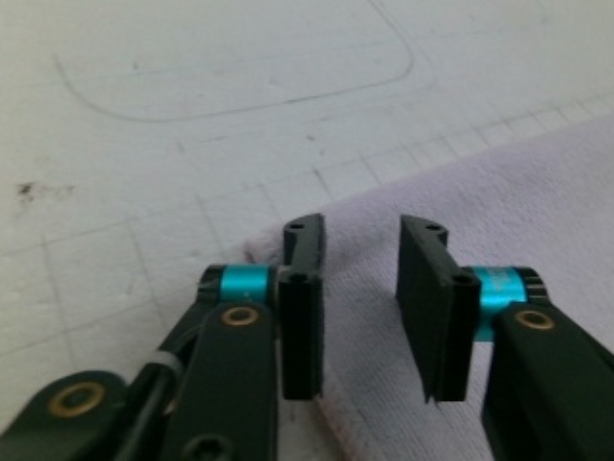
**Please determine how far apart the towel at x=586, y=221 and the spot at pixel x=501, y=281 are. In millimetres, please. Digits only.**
109

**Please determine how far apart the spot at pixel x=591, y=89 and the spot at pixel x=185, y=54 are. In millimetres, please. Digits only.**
208

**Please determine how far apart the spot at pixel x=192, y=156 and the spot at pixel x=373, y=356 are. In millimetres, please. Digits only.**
80

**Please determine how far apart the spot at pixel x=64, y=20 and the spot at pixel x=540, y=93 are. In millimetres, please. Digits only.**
208

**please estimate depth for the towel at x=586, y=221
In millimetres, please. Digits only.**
159

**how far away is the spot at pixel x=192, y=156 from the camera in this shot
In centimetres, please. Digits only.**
12.9

